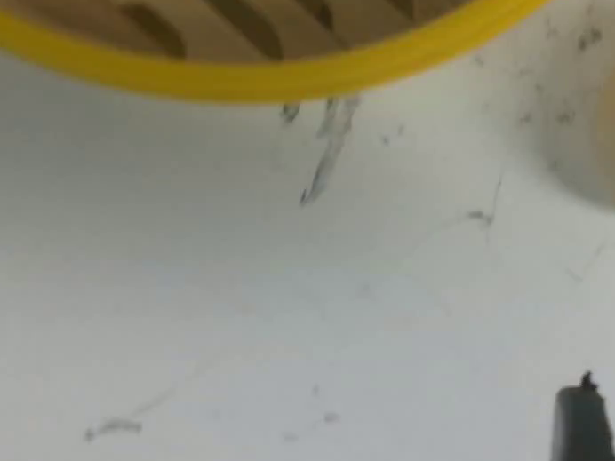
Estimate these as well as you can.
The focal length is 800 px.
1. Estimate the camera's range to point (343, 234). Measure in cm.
~23.1 cm
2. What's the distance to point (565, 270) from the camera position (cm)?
~22.2 cm
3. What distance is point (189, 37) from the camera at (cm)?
~20.4 cm
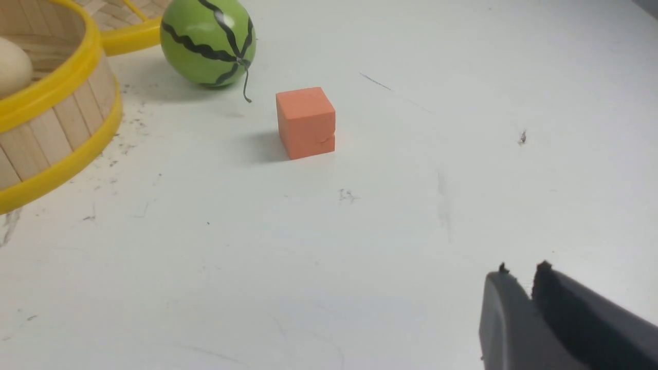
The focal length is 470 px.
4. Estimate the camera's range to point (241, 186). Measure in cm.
~31.4 cm
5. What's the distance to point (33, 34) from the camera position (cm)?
~40.5 cm
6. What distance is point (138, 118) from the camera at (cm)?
~37.1 cm
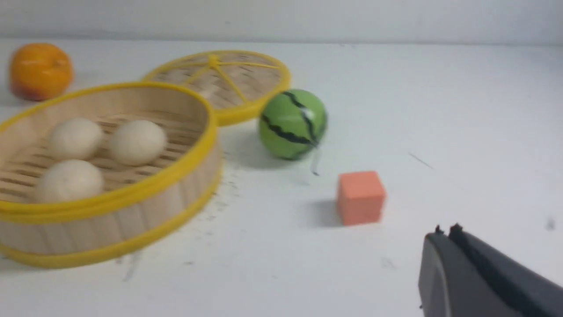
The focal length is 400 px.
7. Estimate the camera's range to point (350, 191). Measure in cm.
~34.6 cm
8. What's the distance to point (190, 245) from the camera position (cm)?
~34.7 cm
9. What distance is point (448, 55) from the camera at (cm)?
~66.9 cm
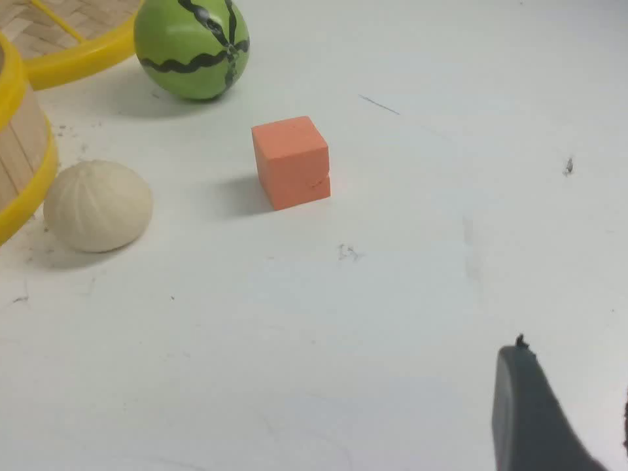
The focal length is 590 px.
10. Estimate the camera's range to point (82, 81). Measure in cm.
~46.7 cm
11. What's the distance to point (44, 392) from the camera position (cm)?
~25.6 cm
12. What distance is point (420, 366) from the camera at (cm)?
~25.2 cm
